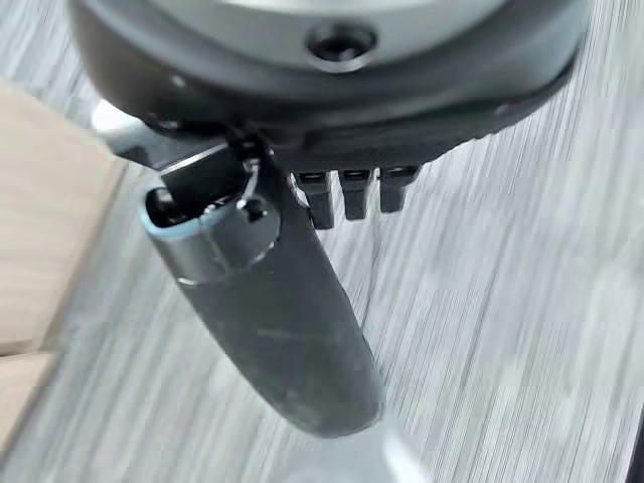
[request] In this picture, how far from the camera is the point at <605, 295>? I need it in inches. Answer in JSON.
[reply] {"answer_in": 20.7}
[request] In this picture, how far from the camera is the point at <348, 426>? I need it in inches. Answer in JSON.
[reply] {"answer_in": 5.9}
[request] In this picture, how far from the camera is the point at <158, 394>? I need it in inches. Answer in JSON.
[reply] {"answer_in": 23.4}
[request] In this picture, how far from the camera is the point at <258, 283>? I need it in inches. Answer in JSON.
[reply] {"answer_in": 3.1}
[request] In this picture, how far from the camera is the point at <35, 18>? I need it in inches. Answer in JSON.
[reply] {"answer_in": 28.8}
